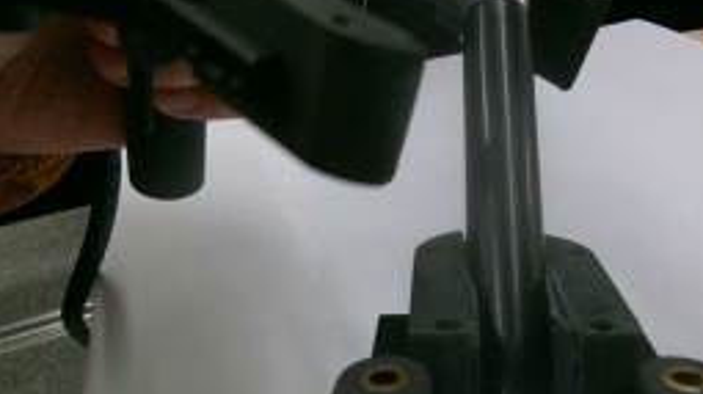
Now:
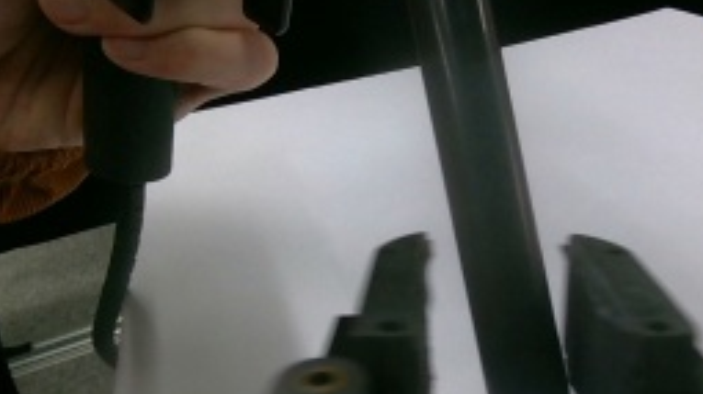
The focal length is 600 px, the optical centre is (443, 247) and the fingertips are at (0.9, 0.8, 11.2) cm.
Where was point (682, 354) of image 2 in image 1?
[625, 352]
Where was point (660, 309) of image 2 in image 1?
[607, 309]
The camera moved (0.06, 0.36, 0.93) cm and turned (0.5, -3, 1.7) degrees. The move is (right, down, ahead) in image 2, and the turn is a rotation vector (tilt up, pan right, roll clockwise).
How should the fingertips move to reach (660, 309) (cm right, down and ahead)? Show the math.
Match in image 1: (607, 309)
Lens distortion: small
Without the rotation = (607, 309) rotated by (-0.5, 3, -1.7) degrees = (643, 310)
Shift in x = 643 - 660 = -17 px
Pixels from centre = 643 - 443 = 200 px
Depth = (focal length × move right - pixels from centre × move ahead) / shift = (600 × 0.06 - 200 × 0.93) / (-17) = (36 - 186) / (-17) = -150 / (-17) = 8.8 cm
Right of the camera = (x - centre x) × depth / focal length = (660 - 443) × 8.8 / 600 = 3.2 cm
Down from the camera = (y - centre y) × depth / focal length = (309 - 247) × 8.8 / 600 = 0.9 cm
Offset = (right, down, depth) - fingertips = (3.2, 0.9, 8.8) - (0.9, 0.8, 11.2) = (2.3, 0.1, -2.4) cm
Is that point where the fingertips would close? maybe
